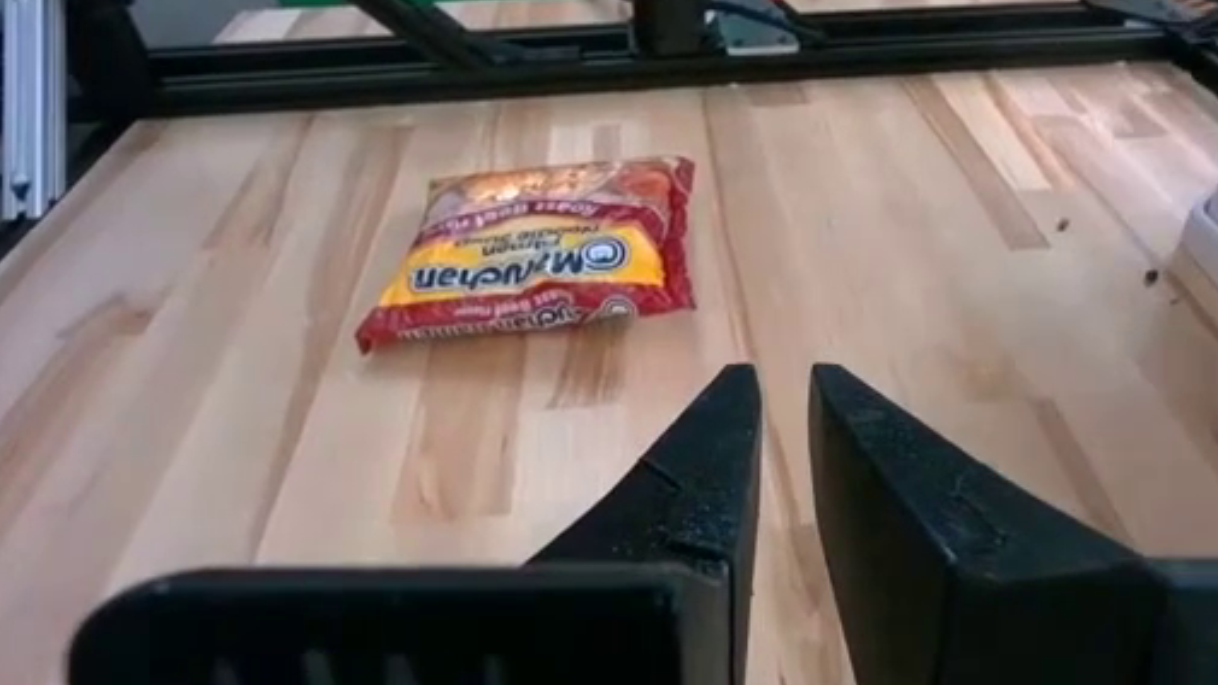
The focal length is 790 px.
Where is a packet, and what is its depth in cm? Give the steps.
Position in the image: (548, 249)
Edge pixels: (404, 264), (686, 229)
Apparent size = sqrt((686 - 404)**2 + (264 - 229)**2) = 284 px
Real size ~ 12.9 cm
Distance from the camera = focal length * real size / apparent size = 790 * 12.9 / 284 = 35.9 cm
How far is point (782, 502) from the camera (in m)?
0.286
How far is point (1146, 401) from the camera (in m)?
0.322
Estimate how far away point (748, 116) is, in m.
0.513
